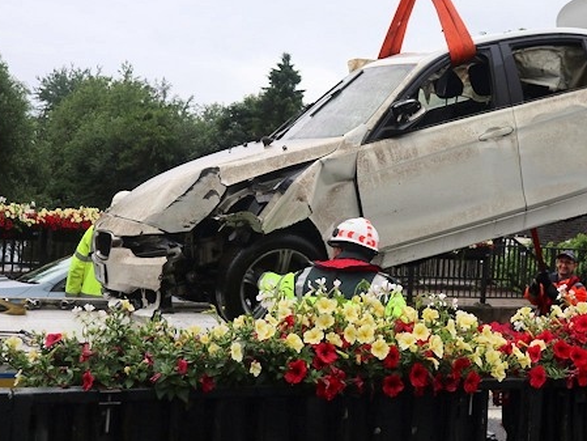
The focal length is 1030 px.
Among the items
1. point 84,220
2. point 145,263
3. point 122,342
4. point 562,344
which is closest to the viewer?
point 122,342

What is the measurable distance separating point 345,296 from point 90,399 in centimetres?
175

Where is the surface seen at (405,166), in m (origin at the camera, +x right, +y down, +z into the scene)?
(0.74, -0.35, 6.75)

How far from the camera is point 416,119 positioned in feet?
22.2

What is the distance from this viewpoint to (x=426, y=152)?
22.3 feet

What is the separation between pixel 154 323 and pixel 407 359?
1000 mm

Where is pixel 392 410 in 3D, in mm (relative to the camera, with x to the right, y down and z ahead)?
(404, 771, 4205)

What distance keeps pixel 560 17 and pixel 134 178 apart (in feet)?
163

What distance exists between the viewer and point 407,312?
429 cm

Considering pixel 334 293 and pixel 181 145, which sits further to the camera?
pixel 181 145

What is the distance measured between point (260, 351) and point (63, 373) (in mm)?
714

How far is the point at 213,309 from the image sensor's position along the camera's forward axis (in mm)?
6396

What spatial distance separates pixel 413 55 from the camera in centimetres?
749

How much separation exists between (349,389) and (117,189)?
176ft

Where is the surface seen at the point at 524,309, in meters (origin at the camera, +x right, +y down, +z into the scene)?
(1.20, 0.46, 5.35)

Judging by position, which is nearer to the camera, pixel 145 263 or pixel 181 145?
pixel 145 263

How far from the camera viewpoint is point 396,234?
6778 mm

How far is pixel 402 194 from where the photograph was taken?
22.2 feet

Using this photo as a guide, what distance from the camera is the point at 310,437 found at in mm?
4056

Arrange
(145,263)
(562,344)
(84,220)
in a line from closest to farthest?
(562,344) → (145,263) → (84,220)

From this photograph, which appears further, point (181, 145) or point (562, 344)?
point (181, 145)

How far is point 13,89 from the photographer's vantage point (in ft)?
165

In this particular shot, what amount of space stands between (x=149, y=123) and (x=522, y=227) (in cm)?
5121
